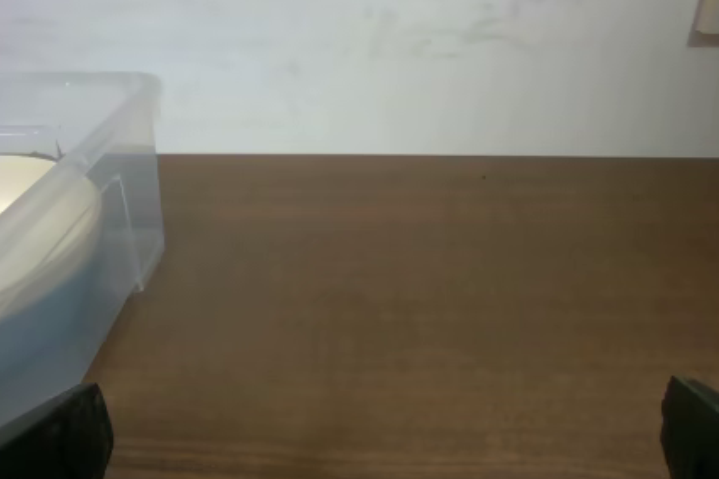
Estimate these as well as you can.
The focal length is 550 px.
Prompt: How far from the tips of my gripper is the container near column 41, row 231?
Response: Roughly 225 millimeters

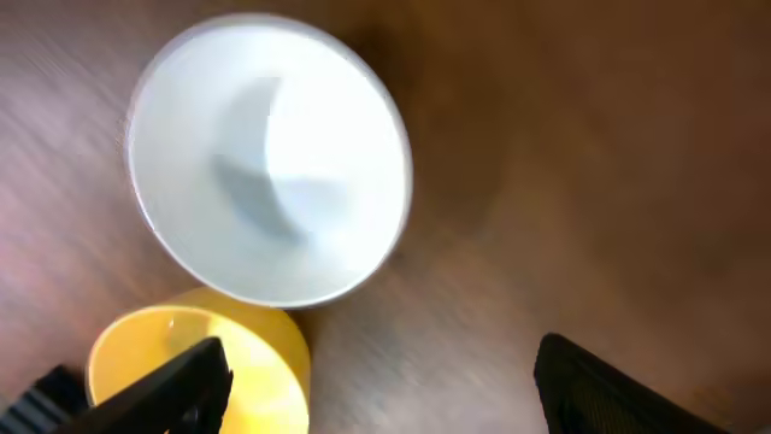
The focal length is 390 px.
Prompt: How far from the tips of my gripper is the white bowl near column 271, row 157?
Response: Roughly 140 millimeters

